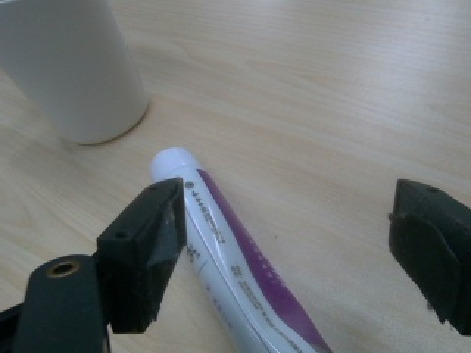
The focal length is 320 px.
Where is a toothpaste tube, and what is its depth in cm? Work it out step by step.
Position in the image: (231, 246)
Edges: (201, 281), (255, 245)
Size in the image = sqrt((255 - 201)**2 + (281 - 245)**2) = 65 px
Actual size ~ 2.7 cm
Distance from the camera = focal length * actual size / size in the image = 320 * 2.7 / 65 = 13.3 cm
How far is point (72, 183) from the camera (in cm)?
20.6
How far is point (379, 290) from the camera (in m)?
0.14
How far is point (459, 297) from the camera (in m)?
0.07
